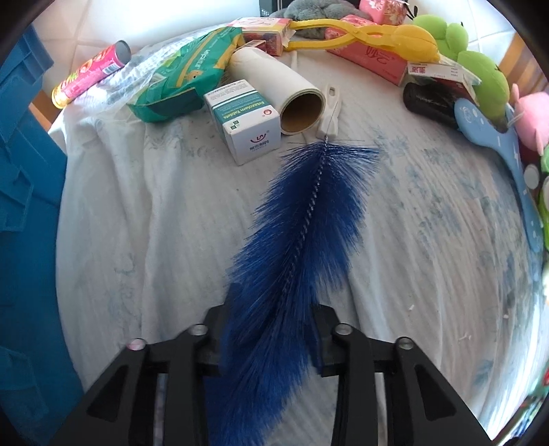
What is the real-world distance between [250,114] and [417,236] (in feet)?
0.49

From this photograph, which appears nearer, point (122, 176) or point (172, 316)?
point (172, 316)

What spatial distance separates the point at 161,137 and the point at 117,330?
16.1cm

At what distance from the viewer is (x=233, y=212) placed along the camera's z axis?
13.8cm

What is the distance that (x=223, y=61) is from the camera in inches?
5.48

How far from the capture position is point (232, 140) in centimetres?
12.5

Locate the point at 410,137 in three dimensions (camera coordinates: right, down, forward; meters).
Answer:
(0.137, -0.095, 0.158)

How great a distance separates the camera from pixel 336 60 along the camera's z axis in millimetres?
199

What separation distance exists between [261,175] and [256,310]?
9.2 cm

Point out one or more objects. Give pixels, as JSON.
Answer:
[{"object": "bottle brush", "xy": [302, 247]}]

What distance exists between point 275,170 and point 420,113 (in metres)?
0.19

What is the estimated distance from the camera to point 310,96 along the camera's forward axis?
137 millimetres

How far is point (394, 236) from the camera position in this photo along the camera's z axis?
0.13 meters

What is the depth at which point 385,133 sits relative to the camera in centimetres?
15.9

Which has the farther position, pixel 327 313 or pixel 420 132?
pixel 420 132

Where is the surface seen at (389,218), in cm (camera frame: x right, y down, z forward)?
(8.6, -1.2, 13.6)

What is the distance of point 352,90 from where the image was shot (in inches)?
7.00
